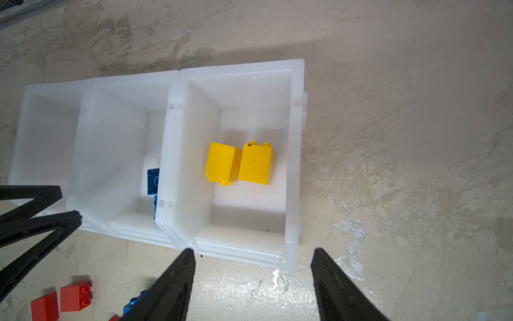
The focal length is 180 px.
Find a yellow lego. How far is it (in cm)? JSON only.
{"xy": [257, 162], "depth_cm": 19.5}
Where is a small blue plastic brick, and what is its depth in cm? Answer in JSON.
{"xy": [152, 172], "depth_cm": 24.3}
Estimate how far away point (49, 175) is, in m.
0.27
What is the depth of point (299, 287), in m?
0.21
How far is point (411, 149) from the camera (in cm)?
19.1
